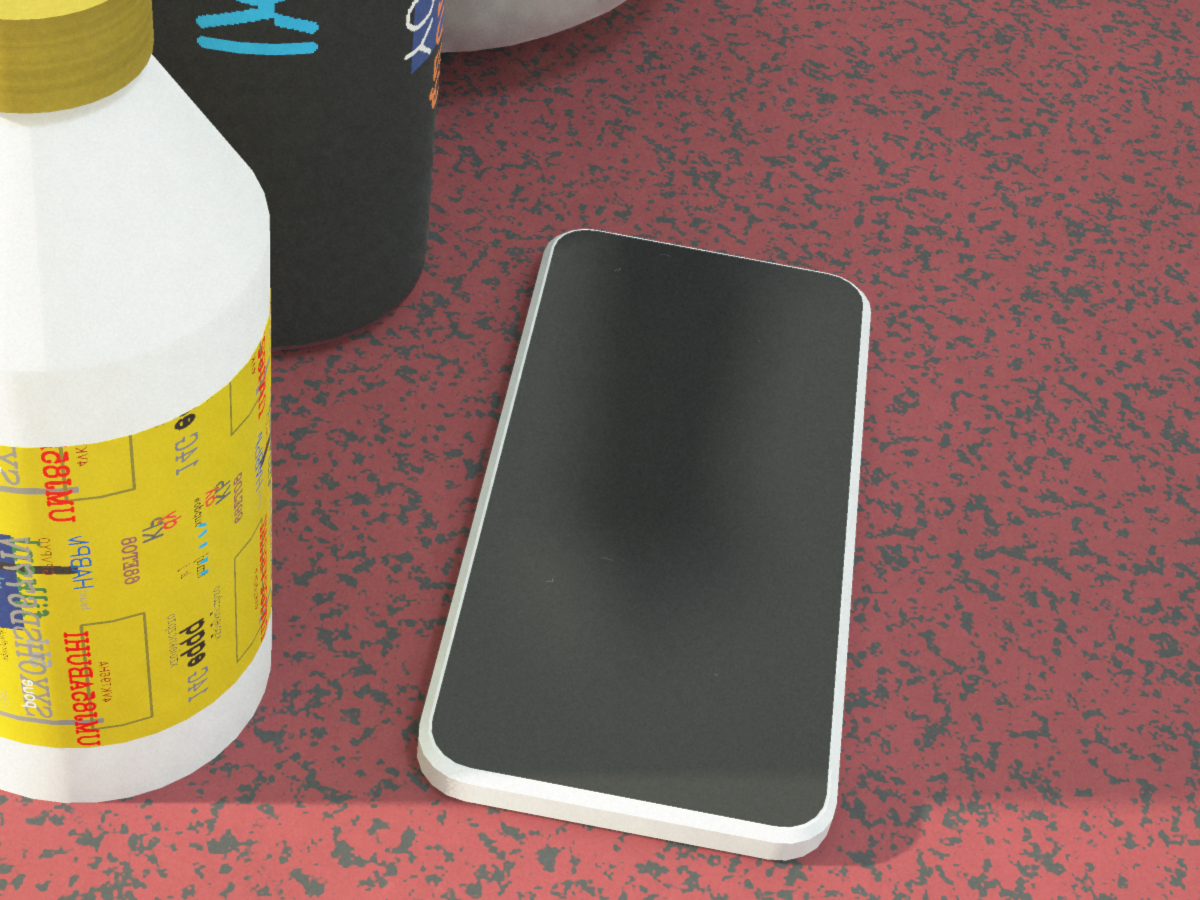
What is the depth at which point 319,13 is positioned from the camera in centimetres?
32.4

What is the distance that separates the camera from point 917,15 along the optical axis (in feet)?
1.631

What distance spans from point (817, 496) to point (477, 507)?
64 millimetres

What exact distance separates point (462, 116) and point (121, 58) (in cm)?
21.7

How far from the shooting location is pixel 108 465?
0.253 metres

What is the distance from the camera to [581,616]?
0.334 m

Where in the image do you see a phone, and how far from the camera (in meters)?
(662, 553), 0.346 meters

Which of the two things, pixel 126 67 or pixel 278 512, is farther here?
pixel 278 512

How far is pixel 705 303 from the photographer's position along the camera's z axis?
39.5 cm

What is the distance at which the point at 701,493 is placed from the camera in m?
0.358

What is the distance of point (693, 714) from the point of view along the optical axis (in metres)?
0.322

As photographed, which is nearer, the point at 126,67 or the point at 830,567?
the point at 126,67

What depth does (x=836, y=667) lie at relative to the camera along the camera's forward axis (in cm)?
33.3

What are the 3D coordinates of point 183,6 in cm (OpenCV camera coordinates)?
(-7.0, -7.4, 32.2)

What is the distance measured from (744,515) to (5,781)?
137 mm

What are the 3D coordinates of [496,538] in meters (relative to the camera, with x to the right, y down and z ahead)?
(-0.018, 0.016, 0.344)

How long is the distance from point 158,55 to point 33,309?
0.108 metres

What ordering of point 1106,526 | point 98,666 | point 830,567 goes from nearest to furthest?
point 98,666 < point 830,567 < point 1106,526
